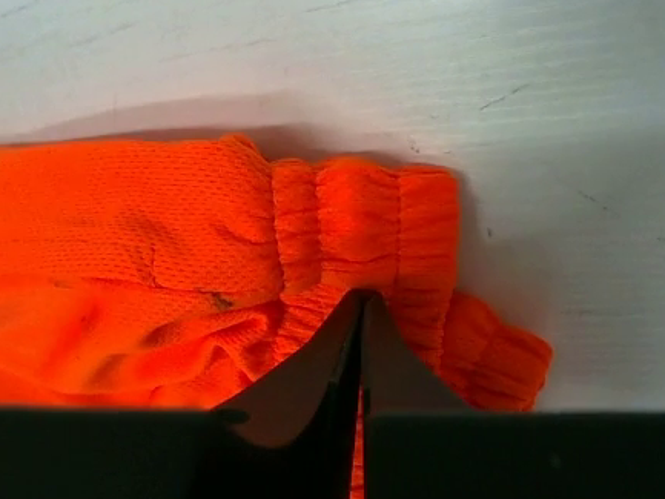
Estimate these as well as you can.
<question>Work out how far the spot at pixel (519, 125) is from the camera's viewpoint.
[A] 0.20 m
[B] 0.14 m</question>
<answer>B</answer>
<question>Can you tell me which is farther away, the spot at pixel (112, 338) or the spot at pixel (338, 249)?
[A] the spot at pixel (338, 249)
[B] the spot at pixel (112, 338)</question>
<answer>B</answer>
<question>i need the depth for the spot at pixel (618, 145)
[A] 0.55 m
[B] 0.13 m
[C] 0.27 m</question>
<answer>B</answer>
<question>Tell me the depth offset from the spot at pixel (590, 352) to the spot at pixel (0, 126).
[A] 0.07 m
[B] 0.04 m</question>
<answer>B</answer>
